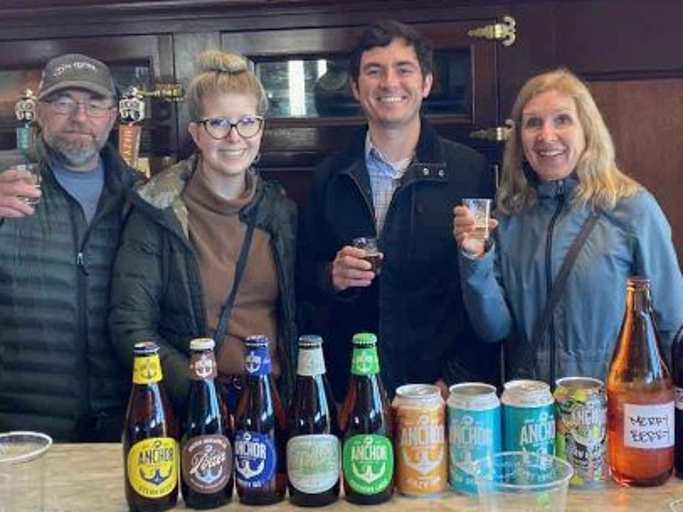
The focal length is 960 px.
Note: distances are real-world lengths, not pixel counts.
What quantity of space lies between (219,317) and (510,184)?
0.69 m

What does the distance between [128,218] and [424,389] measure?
3.28 feet

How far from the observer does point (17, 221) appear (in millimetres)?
2141

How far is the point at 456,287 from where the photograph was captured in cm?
219

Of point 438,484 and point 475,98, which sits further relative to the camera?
point 475,98

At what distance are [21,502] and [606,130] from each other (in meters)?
1.43

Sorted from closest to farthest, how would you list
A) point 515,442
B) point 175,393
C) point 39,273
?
point 515,442, point 175,393, point 39,273

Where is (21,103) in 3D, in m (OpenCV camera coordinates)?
(-0.88, -0.42, 2.63)

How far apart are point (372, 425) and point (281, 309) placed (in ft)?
2.56

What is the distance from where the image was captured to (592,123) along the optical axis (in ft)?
6.53

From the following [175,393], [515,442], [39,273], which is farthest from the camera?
[39,273]

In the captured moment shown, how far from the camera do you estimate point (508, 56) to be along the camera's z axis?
2.35m

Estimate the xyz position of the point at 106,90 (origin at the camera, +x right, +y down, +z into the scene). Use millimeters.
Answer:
(-534, -379, 2176)

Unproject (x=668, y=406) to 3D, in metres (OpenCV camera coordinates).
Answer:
(0.46, 0.21, 1.35)

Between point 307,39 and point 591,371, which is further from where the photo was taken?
point 307,39

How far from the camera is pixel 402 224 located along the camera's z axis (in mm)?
2160

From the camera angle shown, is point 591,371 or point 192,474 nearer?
point 192,474

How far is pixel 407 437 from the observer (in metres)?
1.35

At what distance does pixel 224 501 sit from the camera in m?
1.37

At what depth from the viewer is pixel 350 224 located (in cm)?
219

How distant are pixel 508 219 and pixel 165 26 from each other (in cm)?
107

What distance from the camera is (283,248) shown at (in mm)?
2093

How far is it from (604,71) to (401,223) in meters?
0.65
